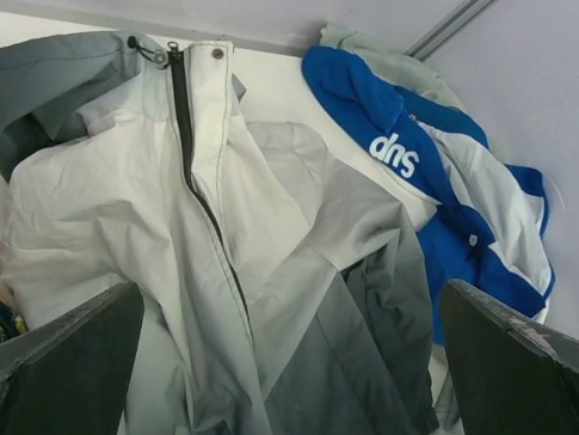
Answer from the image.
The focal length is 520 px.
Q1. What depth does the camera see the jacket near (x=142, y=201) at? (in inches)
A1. approx. 18 inches

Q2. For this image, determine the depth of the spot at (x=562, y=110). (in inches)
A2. approx. 32 inches

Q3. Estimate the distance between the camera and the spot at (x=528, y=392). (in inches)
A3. approx. 4 inches

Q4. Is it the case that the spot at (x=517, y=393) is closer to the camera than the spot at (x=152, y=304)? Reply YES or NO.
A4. YES

